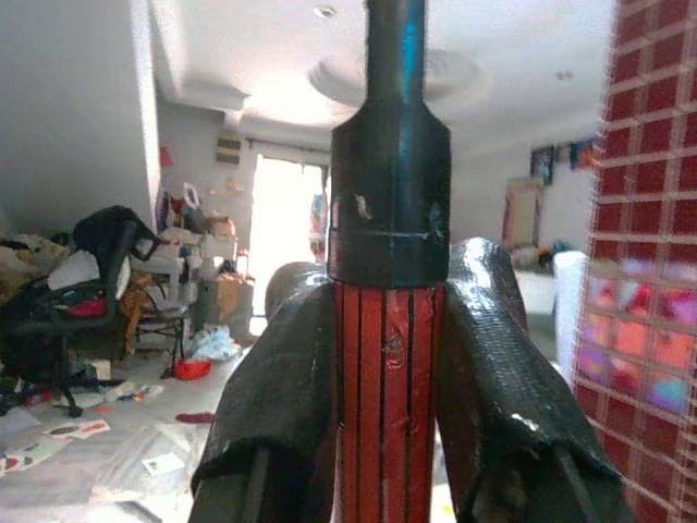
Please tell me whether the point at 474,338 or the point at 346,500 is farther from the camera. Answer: Between the point at 474,338 and the point at 346,500, the more distant from the lens is the point at 346,500.
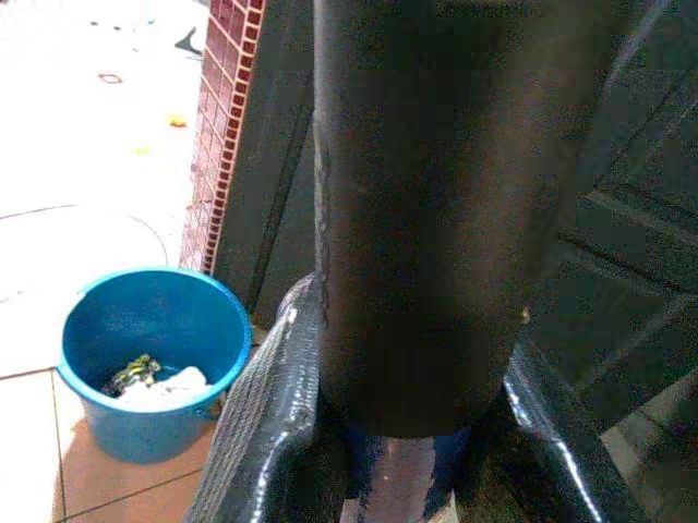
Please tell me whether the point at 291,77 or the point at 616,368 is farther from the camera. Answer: Between the point at 291,77 and the point at 616,368, the more distant from the lens is the point at 616,368.
